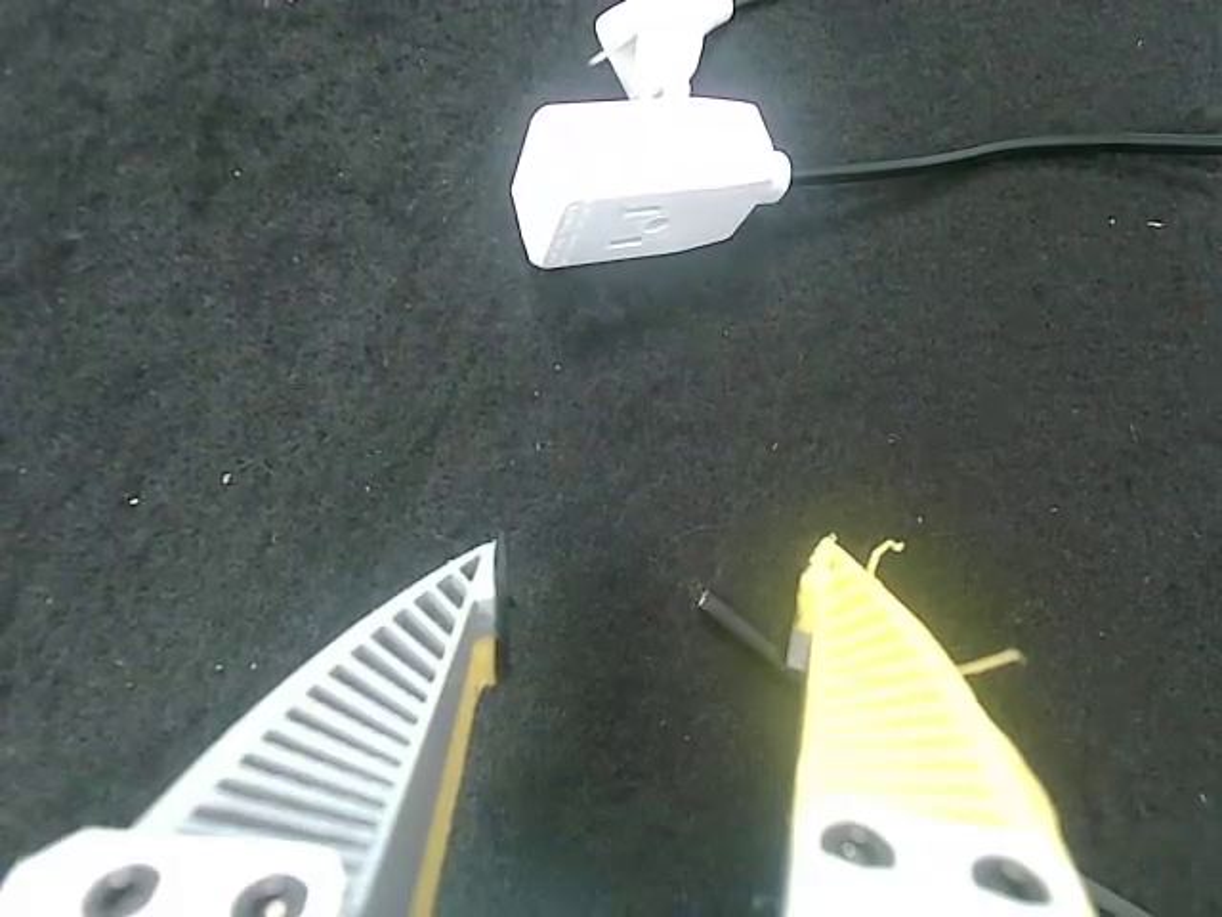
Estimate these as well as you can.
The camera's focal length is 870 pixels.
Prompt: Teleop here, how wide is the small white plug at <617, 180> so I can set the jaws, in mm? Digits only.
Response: 33

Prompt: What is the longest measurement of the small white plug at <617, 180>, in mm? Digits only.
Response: 58

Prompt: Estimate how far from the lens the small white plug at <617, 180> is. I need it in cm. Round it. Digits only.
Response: 17

